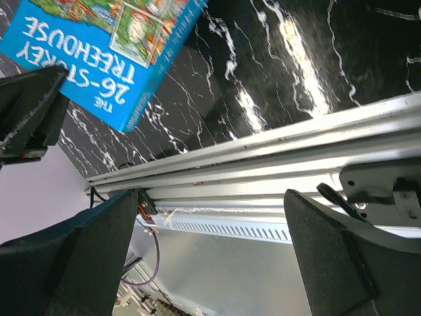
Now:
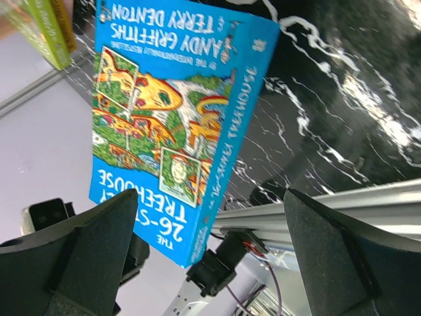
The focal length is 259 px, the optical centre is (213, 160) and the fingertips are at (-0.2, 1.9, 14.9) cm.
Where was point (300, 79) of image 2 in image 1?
[240, 25]
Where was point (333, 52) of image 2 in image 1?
[271, 5]
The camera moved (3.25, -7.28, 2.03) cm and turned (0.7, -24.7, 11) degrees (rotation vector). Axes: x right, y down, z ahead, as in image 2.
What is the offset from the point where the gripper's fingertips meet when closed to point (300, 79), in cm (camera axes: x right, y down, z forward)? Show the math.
Match in image 1: (240, 25)
Lens distortion: small
Without the rotation = (240, 25) rotated by (-0.7, 24.7, -11) degrees = (333, -2)
Shift in y = -2 - 79 = -81 px
Pixels from centre = -2 - 160 = -162 px
Depth = (focal length * move down - pixels from centre * move ahead) / shift = (259 * (-7.28) - (-162) * 2.03) / (-81) = (-1885.52 - (-328.86)) / (-81) = -1556.66 / (-81) = 19.2 cm
Right of the camera = (x - centre x) * depth / focal length = (300 - 213) * 19.2 / 259 = 6.4 cm
Down from the camera = (y - centre y) * depth / focal length = (79 - 160) * 19.2 / 259 = -6.0 cm
From the fingertips = (right, down, depth) - fingertips = (6.4, -6.0, 19.2) - (-0.2, 1.9, 14.9) = (6.6, -7.9, 4.3) cm
Between the fingers? no
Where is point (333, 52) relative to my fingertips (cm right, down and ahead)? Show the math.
Match in image 1: (271, 5)
Lens distortion: small
Without the rotation = (271, 5) rotated by (-0.7, 24.7, -11) degrees = (368, -41)
Shift in y = -41 - 52 = -93 px
Pixels from centre = -41 - 160 = -201 px
Depth = (focal length * move down - pixels from centre * move ahead) / shift = (259 * (-7.28) - (-201) * 2.03) / (-93) = (-1885.52 - (-408.03)) / (-93) = -1477.49 / (-93) = 15.9 cm
Right of the camera ~ 7.5 cm
Down from the camera ~ -6.7 cm
From the fingertips = (right, down, depth) - fingertips = (7.5, -6.7, 15.9) - (-0.2, 1.9, 14.9) = (7.7, -8.6, 1.0) cm
Between the fingers? no
